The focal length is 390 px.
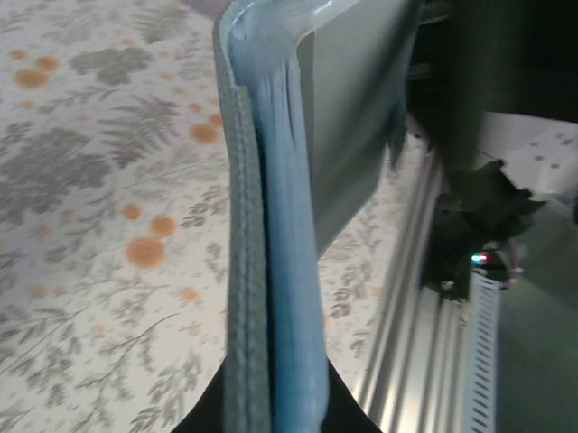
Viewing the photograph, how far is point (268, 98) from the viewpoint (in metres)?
0.088

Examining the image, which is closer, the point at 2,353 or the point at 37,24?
the point at 2,353

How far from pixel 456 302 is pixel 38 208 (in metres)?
0.524

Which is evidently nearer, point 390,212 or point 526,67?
point 526,67

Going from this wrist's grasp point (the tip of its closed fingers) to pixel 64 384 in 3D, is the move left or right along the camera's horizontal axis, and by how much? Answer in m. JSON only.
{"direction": "left", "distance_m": 0.186}

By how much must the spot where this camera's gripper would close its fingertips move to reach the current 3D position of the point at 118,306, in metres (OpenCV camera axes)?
(-0.164, 0.053, 0.278)

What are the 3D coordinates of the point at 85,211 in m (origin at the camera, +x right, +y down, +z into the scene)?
(-0.225, -0.005, 0.418)

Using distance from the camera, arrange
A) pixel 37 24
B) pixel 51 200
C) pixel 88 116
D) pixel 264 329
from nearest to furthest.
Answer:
1. pixel 264 329
2. pixel 51 200
3. pixel 88 116
4. pixel 37 24

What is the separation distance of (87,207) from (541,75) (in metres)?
0.425

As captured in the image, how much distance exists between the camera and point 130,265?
40.1 cm

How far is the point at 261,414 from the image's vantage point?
61 millimetres

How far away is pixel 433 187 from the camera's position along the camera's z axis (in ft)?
2.247

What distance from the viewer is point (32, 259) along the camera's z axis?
36.8cm

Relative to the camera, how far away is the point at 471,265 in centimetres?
58.2

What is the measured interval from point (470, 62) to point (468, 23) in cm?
1.1

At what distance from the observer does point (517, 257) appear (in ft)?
2.064

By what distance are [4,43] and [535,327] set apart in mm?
844

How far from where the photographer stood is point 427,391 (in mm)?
440

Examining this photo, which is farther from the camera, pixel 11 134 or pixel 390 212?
pixel 390 212

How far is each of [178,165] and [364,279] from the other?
282 mm

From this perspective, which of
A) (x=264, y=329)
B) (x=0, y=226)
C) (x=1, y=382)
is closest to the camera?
(x=264, y=329)

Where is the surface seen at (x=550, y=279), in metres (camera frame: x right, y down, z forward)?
(0.418, 0.100, 0.641)

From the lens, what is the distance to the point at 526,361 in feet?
1.700

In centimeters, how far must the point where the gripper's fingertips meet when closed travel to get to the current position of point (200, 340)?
31.3

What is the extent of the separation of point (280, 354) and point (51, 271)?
0.381 m

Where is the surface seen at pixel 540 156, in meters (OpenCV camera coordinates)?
(0.282, -0.067, 0.449)

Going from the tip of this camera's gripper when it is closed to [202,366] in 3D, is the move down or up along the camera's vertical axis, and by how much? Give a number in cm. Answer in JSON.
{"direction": "down", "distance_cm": 10.9}
